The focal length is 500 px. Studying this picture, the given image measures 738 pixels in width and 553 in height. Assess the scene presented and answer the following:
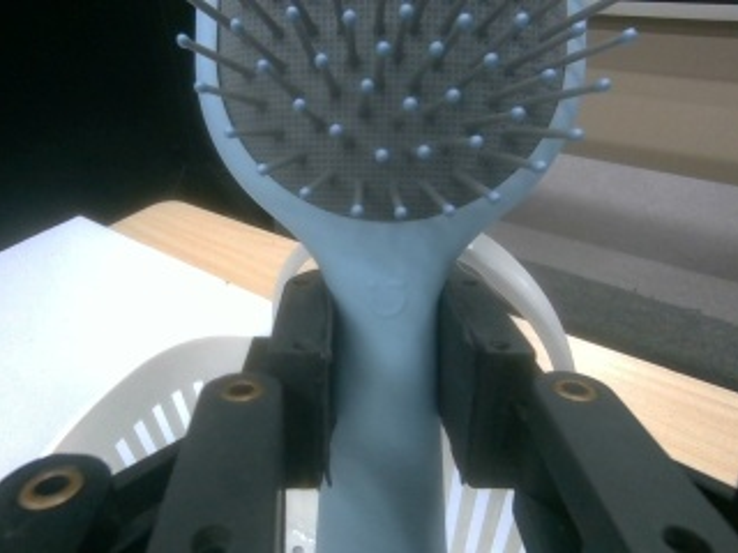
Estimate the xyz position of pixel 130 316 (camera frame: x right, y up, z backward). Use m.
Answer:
(-0.168, -0.028, -0.342)

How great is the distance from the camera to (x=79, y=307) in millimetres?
349

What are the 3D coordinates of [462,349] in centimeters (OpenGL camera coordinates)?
(1.5, -1.2, -8.1)

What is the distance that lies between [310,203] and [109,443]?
0.117 meters

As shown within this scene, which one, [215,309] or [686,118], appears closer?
[215,309]

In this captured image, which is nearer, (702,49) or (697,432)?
(697,432)

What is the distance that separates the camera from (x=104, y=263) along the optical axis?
39.4 centimetres

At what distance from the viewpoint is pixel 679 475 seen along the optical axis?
5.7cm

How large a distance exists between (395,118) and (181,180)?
1.407 m

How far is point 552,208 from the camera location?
196.1cm

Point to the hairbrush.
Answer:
[383, 346]

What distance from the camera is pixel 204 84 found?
0.081 meters

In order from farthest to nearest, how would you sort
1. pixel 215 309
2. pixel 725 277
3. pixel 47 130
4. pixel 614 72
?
pixel 725 277 > pixel 614 72 > pixel 47 130 > pixel 215 309

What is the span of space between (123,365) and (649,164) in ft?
4.924

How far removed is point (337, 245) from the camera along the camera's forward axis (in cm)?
8.7

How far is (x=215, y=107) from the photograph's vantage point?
0.270 feet

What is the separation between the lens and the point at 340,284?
3.53 inches

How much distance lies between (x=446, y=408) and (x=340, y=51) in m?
0.063
